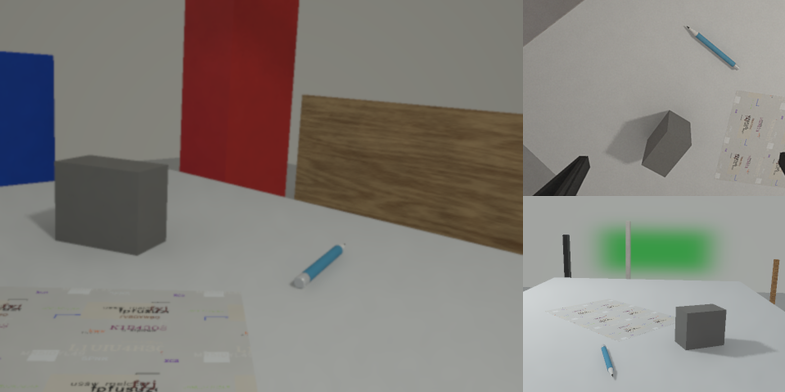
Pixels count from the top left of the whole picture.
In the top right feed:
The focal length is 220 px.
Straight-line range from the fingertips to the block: 11 in.
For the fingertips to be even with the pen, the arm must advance 11 in.
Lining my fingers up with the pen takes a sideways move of 2 in to the right.
